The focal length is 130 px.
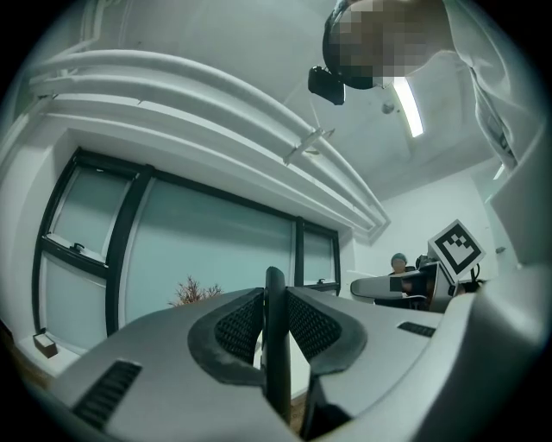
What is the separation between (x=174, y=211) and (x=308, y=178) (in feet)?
4.287

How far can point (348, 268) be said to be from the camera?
178.0cm

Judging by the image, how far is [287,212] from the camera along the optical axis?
1.550 m

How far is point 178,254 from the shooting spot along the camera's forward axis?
871mm

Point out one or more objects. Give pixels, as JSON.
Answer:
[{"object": "thin dark slab", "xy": [274, 354]}]

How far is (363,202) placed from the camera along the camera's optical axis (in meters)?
1.670

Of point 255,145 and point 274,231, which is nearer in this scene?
point 255,145

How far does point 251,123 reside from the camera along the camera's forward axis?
0.754 m

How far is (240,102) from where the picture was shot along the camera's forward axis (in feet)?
2.131

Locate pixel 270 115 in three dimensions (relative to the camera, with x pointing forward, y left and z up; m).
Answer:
(0.688, 0.035, 0.672)

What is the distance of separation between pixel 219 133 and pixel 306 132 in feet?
2.122

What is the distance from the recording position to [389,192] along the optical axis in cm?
227.6

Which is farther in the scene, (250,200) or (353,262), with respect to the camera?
(353,262)

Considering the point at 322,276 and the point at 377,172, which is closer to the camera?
the point at 322,276

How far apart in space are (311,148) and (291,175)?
1.099 feet

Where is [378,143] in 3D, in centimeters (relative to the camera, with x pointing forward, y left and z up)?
(192.2, -198.8, 151.7)

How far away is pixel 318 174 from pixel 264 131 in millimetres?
652

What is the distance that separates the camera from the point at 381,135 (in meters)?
1.757
